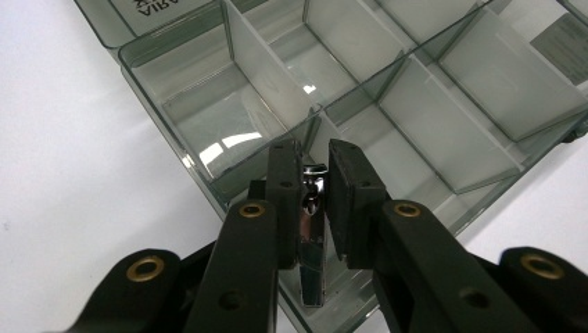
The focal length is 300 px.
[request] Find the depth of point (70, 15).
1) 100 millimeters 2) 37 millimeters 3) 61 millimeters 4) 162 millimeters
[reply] 4)
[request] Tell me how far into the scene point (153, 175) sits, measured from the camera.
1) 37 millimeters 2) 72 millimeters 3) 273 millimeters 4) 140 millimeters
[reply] 4)
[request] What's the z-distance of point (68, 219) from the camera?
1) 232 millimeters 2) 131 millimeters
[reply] 2)
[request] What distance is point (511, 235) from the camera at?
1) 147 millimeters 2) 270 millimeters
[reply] 1)
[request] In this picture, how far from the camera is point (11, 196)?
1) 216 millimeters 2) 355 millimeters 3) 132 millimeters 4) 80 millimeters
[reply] 3)
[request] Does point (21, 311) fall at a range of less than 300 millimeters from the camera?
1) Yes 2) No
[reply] 1)
